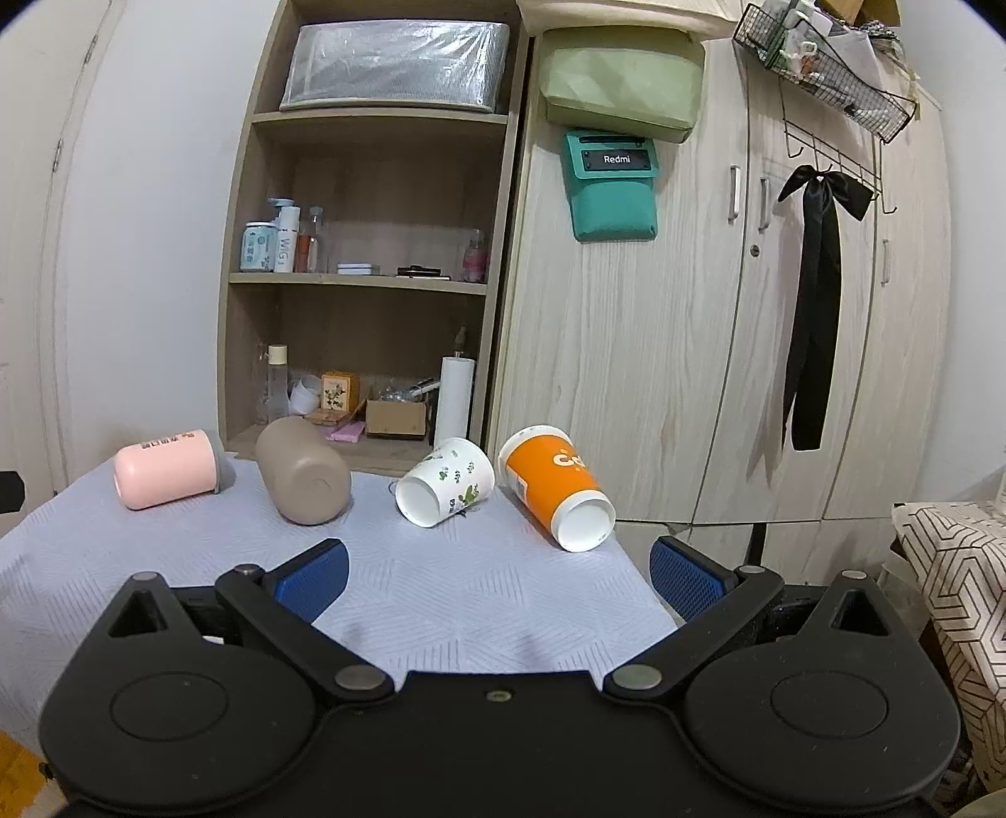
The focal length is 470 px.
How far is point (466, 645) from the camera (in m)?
0.279
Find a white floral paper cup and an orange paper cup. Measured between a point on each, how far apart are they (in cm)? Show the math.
White floral paper cup: at (443, 480), depth ≈ 41.7 cm
Orange paper cup: at (552, 487), depth ≈ 42.9 cm
Offset across the image ≈ 9.9 cm
Depth offset = 42.9 - 41.7 = 1.2 cm
Total distance = sqrt(offset across the image^2 + depth offset^2) = sqrt(9.9^2 + 1.2^2) = 10.0 cm
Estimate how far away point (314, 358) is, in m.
1.002
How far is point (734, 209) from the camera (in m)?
0.634
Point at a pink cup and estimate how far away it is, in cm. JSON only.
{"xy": [166, 469], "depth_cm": 35.2}
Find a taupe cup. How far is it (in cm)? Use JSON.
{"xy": [302, 470], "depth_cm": 36.7}
